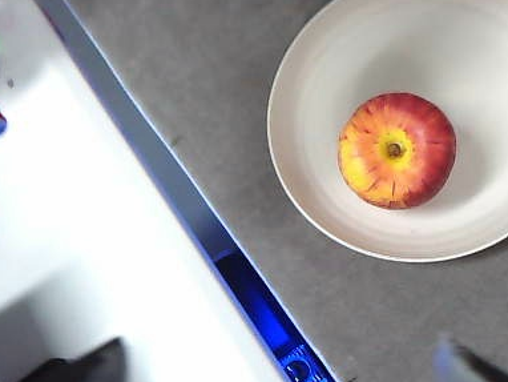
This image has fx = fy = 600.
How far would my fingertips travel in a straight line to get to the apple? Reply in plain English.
It's 0.239m.
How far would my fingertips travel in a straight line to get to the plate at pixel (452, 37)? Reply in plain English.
It's 0.340m.
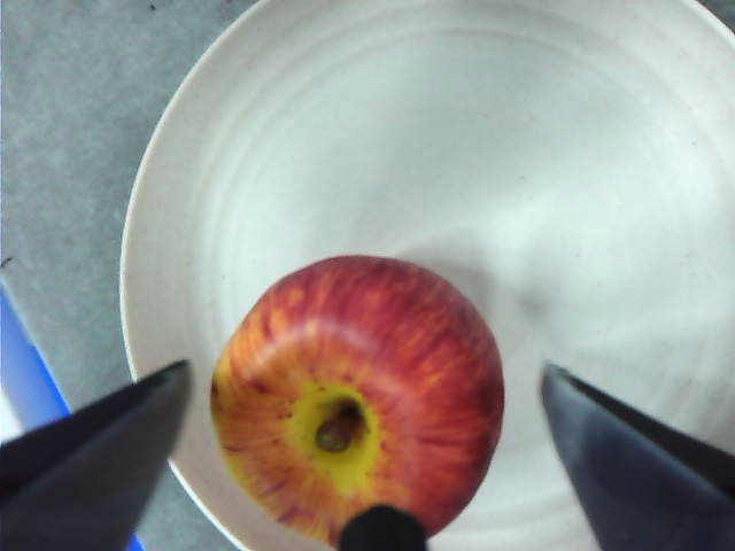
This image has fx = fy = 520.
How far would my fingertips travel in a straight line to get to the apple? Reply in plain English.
It's 0.026m.
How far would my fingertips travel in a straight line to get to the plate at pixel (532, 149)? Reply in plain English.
It's 0.087m.
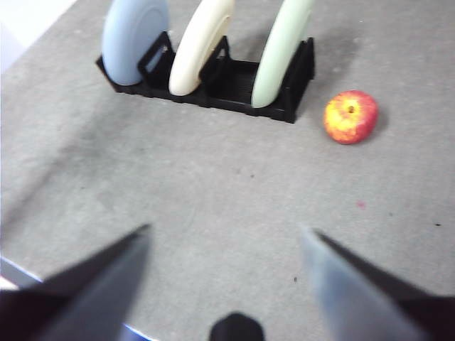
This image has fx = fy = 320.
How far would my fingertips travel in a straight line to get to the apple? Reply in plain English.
It's 0.361m.
